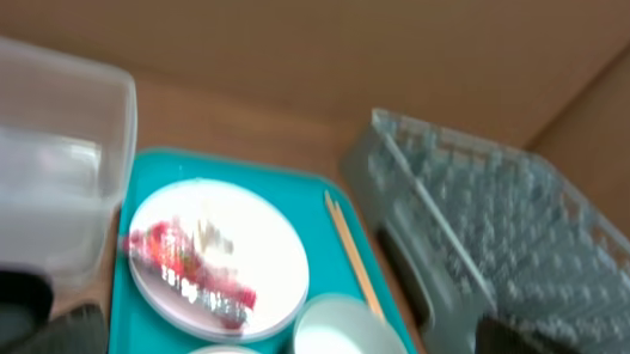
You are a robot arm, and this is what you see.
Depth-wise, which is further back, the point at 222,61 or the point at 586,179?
point at 586,179
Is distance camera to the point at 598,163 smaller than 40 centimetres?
no
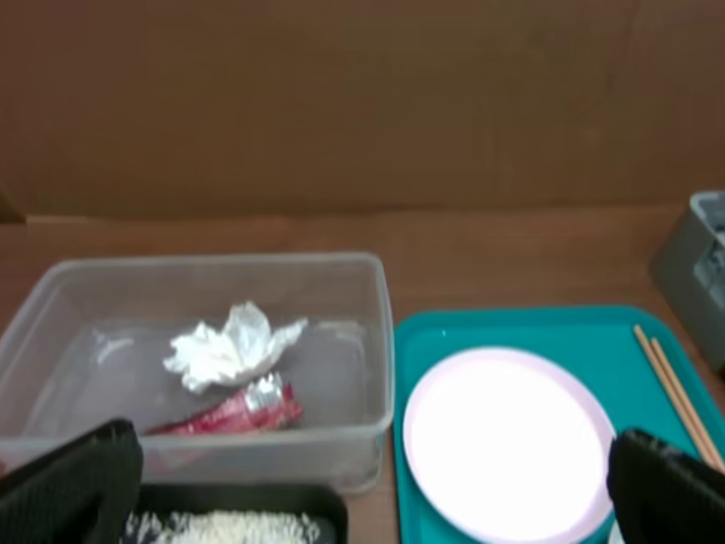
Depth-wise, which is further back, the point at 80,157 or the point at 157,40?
point at 80,157
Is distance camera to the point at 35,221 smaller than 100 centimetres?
yes
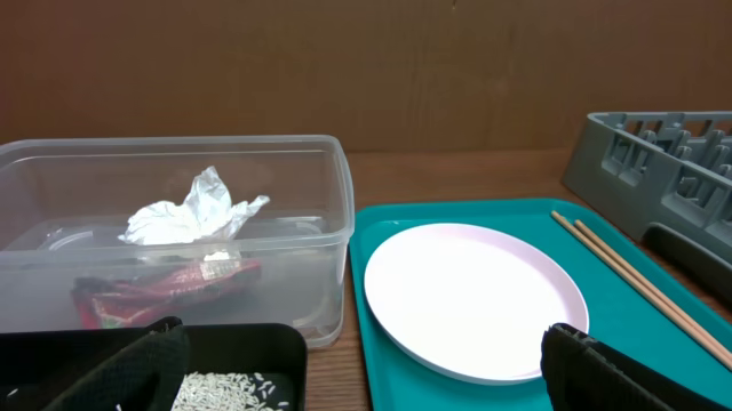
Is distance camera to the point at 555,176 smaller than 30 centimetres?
no
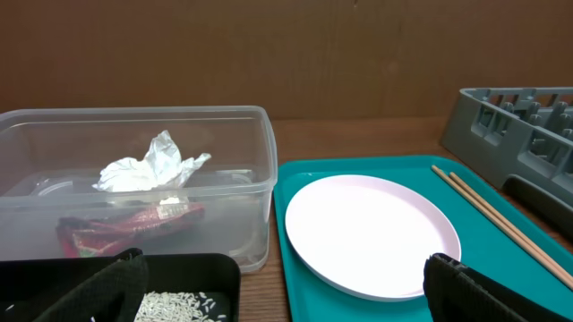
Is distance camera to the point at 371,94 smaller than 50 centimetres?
no
